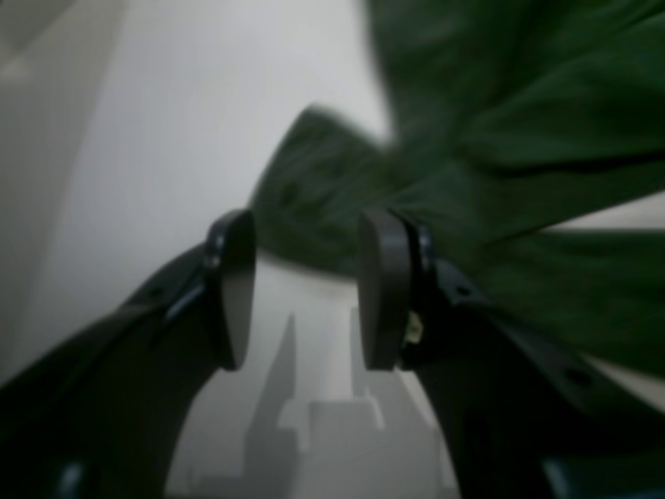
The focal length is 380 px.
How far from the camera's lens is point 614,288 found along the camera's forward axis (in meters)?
0.17

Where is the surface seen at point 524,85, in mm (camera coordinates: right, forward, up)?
(99, 201, 85)

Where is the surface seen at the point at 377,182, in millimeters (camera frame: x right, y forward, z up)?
(25, 218, 38)

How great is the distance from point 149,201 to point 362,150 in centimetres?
15.9

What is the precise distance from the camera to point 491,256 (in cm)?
19.3

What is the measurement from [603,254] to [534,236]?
2.9 centimetres

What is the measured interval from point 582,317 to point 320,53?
20.4 cm

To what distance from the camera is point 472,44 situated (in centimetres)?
20.7

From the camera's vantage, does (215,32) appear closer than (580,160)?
No

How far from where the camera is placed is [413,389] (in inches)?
7.93

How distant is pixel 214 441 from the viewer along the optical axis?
0.774 feet

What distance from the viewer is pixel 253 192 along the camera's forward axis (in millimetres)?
240

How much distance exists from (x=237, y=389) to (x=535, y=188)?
0.678 feet

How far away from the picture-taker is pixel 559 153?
19.0cm

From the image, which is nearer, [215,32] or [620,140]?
[620,140]

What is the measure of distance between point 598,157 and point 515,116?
4.3 cm

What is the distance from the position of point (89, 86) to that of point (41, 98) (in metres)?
0.06

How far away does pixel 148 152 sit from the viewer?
274mm

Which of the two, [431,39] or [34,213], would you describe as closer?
[431,39]

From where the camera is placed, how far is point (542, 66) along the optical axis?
0.657 feet

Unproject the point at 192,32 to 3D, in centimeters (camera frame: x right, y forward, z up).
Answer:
(-10.2, 26.9, 15.7)
